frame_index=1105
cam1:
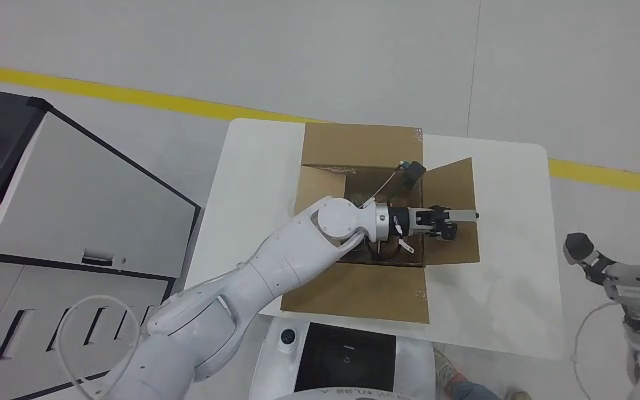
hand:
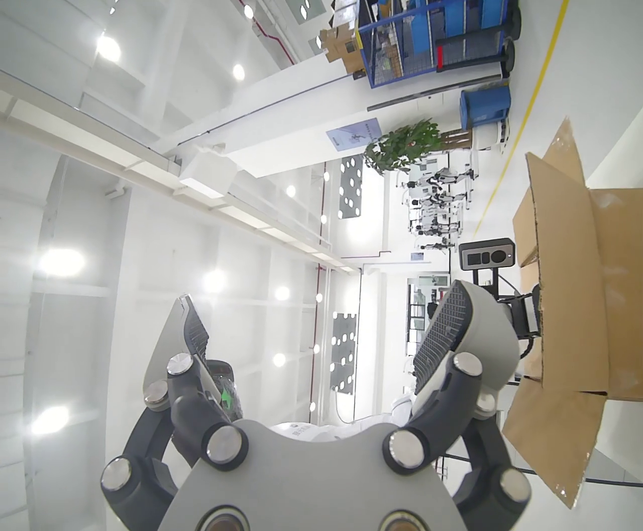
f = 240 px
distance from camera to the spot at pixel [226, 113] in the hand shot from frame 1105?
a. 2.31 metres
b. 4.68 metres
b
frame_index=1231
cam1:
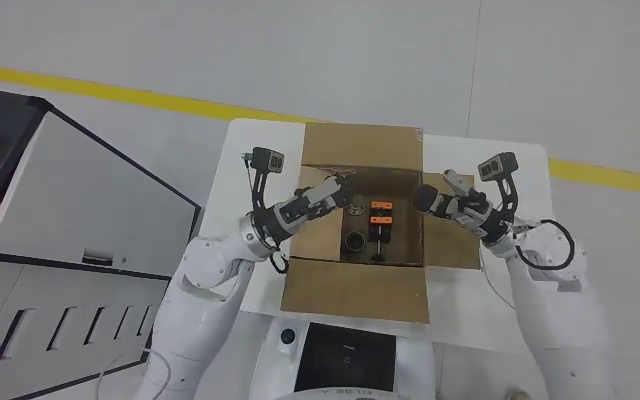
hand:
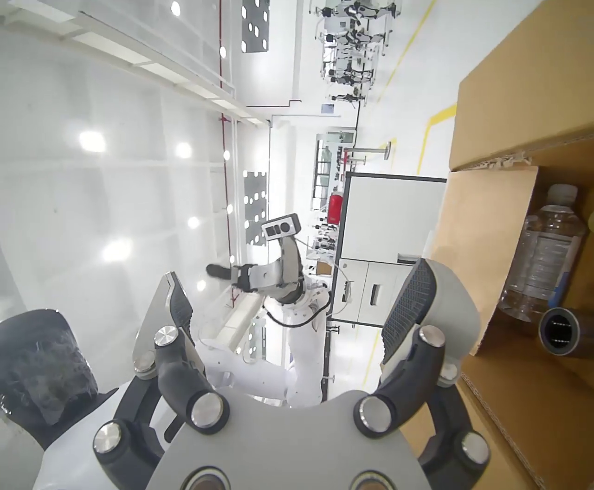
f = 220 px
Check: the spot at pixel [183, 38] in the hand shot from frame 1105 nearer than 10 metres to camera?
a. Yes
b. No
a
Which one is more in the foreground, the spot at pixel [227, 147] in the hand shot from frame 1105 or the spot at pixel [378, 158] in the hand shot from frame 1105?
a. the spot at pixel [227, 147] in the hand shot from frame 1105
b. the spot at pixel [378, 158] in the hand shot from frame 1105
b
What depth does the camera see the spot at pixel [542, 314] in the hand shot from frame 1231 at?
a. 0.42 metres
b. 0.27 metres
b
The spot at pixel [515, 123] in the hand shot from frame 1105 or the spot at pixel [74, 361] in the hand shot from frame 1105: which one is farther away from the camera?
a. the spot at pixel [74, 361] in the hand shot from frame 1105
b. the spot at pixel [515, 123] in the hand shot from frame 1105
a
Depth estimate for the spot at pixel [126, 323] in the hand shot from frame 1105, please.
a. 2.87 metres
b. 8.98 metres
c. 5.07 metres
c
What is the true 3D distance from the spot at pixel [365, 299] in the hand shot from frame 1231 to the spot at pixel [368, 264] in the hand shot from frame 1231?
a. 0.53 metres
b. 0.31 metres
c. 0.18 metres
c
